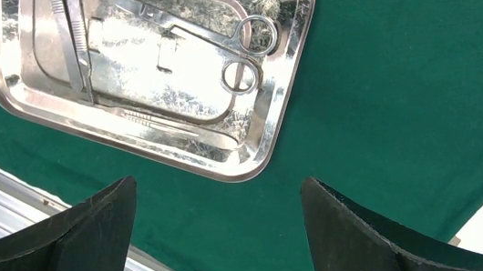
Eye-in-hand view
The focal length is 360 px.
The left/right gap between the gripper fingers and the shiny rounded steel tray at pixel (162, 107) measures 4 centimeters left.
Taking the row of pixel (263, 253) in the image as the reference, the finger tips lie above it.
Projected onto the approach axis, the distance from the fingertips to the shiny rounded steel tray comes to 12 centimeters.
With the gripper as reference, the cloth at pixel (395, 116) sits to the right.
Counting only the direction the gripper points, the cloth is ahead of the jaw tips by 8 centimeters.
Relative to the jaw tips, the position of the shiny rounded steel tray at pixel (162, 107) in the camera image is higher.
